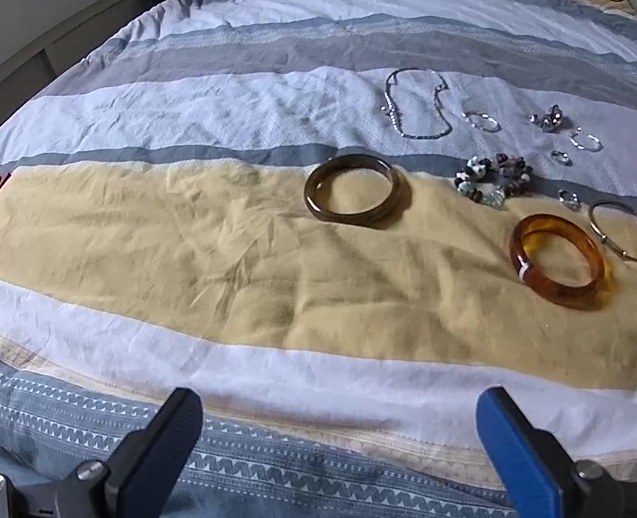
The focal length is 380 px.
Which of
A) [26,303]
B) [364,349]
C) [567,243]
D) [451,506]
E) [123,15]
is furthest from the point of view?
[123,15]

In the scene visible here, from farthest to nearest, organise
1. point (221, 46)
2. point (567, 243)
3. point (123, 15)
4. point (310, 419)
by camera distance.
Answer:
point (123, 15)
point (221, 46)
point (567, 243)
point (310, 419)

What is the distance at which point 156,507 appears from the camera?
7.1 centimetres

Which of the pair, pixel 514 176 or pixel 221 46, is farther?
pixel 221 46

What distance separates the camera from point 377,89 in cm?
39.9

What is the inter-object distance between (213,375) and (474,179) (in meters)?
0.249

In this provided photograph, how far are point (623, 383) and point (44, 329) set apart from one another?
42.4 cm

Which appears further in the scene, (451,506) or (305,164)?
(305,164)

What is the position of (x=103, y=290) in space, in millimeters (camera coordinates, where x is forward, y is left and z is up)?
(268, 170, -23)

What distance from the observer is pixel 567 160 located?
0.309 meters

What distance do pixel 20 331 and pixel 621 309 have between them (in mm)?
465

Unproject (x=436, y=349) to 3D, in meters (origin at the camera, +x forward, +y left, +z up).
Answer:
(0.206, -0.067, -0.051)

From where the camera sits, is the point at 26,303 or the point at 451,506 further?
the point at 26,303

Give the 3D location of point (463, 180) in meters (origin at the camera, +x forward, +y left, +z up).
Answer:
(0.285, -0.115, 0.064)

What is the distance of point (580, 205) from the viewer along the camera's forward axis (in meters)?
0.271

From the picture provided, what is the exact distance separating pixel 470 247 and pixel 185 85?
0.448 metres

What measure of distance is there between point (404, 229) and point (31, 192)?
1.432 feet

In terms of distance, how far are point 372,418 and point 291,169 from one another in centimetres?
22.2

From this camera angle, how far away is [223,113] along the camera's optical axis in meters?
0.407

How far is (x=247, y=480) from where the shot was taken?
0.155 m

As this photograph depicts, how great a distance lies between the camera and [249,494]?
150 millimetres

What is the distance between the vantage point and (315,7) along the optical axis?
2.256ft

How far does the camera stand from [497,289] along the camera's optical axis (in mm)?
225
